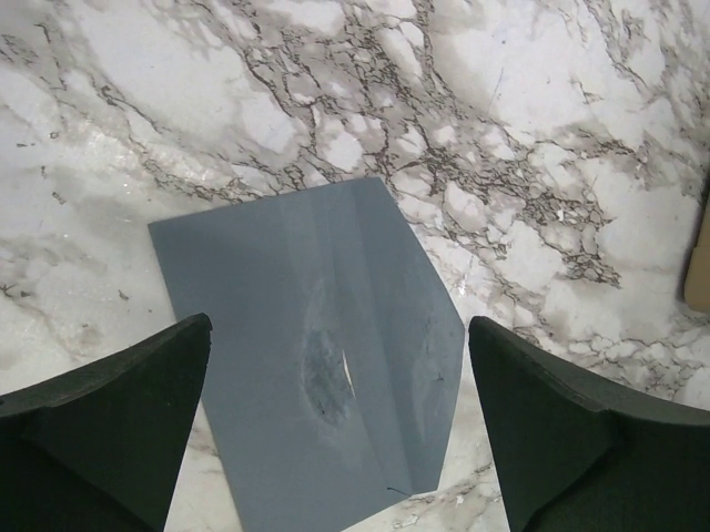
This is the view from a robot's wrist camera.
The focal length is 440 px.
Seen from the camera, the spot at pixel [484, 441] lies at a depth of 12.7 in.
The camera is separated from the spot at pixel [351, 418] by 10.8 in.
The spot at pixel [556, 201] has a depth from the camera of 12.4 in.
Between the spot at pixel [578, 403] and the spot at pixel [357, 511], the one that comes first in depth is the spot at pixel [578, 403].
Relative to the camera, the spot at pixel [367, 309] sits at a depth of 10.6 in.
Relative to the camera, the spot at pixel [559, 99] sits at a depth of 11.9 in.
A string stretched from the spot at pixel [484, 441] to the spot at pixel [351, 418] would measure 4.5 in.
The straight-line distance between the spot at pixel [559, 99] and the spot at pixel [367, 309] is 7.9 in.
